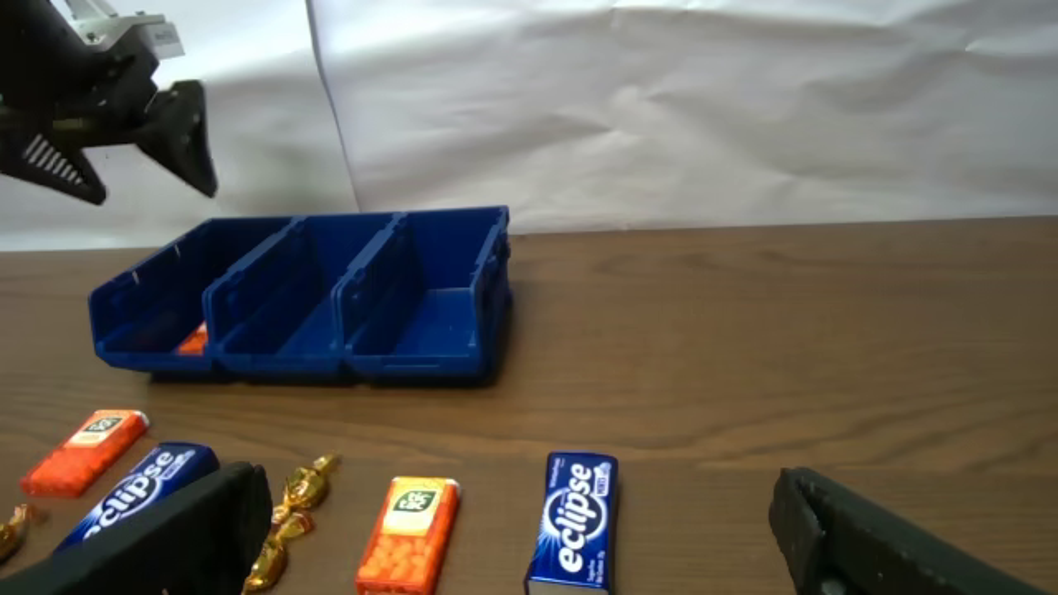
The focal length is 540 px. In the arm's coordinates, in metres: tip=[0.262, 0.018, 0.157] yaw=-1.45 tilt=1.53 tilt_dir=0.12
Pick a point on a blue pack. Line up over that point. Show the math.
Blue pack: pixel (576, 521)
Spot straight below the gripper: below the picture
Error right in the picture ≈ 0.008 m
Error up in the picture ≈ 0.101 m
Picture right, in the arm's axes = (cos(yaw), sin(yaw)) = (cos(-1.45), sin(-1.45)) = (0.121, -0.993)
Picture up, in the arm's axes = (-sin(yaw), cos(yaw)) = (0.993, 0.121)
Move = error right · picture right + error up · picture up = 0.008 · (0.121, -0.993) + 0.101 · (0.993, 0.121) = (0.101, 0.004) m
Goal = tip + move = (0.262, 0.018) + (0.101, 0.004) = (0.363, 0.022) m
Distance to move = √(0.101² + 0.004²) = 0.101 m
Already lined up (within 0.02 m)? 0.101 ≥ 0.02, so no
